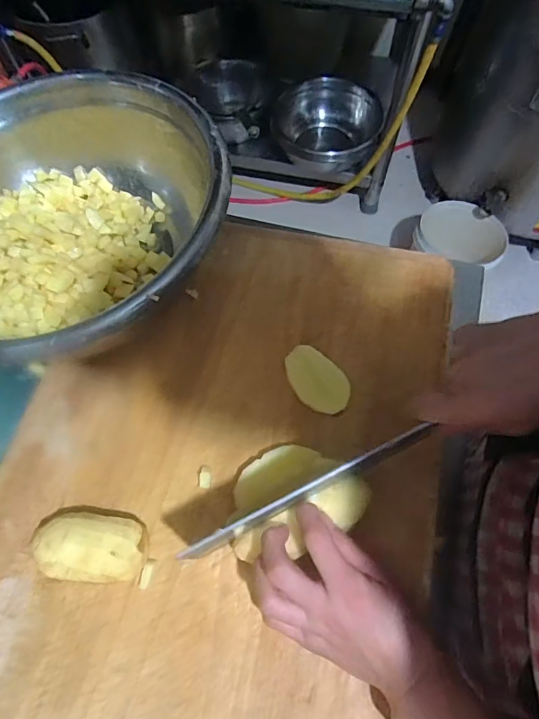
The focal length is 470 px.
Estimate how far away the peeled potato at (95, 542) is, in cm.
38.1
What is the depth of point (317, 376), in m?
0.44
